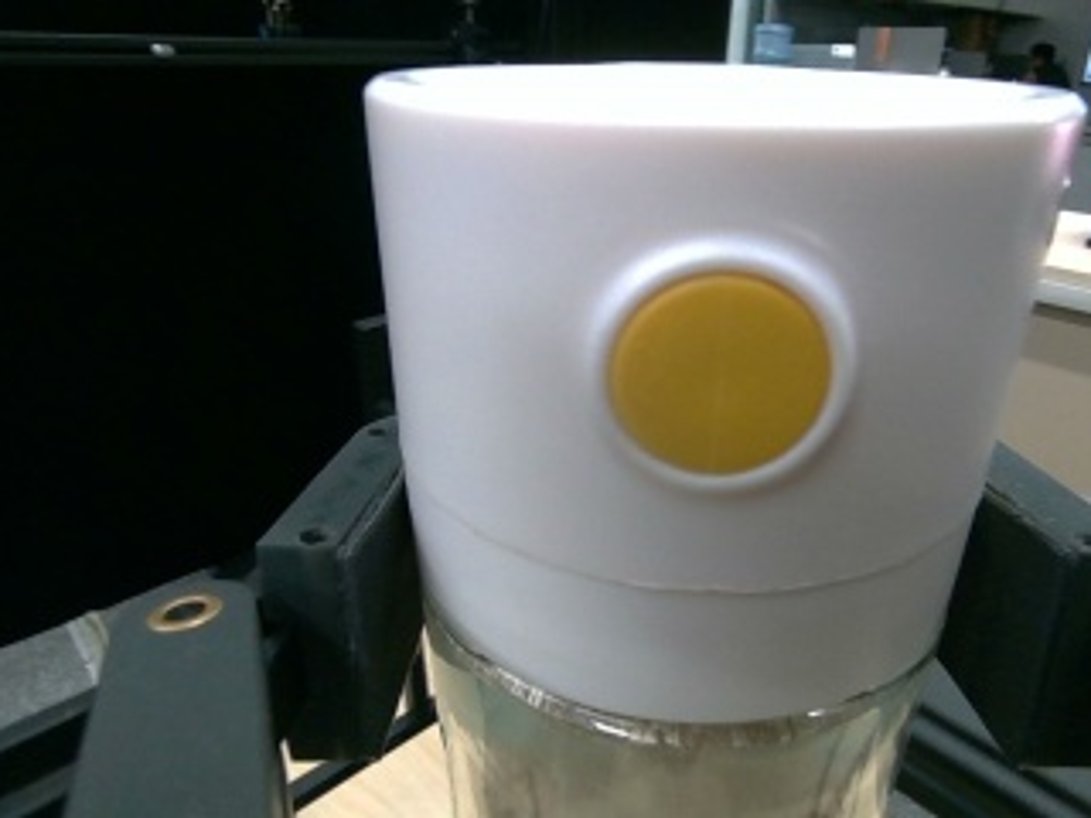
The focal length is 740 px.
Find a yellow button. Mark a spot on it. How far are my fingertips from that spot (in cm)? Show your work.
Where the fingertips would meet: at (654, 452), depth ≈ 11.2 cm
Yellow button: at (721, 369), depth ≈ 5.0 cm
Forward = object depth − fingertip depth = 5.0 − 11.2 = -6.2 cm
Right of the fingertips ≈ 0.0 cm
Down from the fingertips ≈ -0.9 cm
Distance = √(forward² + right² + down²) = √((-6.2)² + 0.0² + (-0.9)²) = 6.3 cm
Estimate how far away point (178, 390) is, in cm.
125.9
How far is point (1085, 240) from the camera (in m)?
1.629
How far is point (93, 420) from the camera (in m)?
1.181
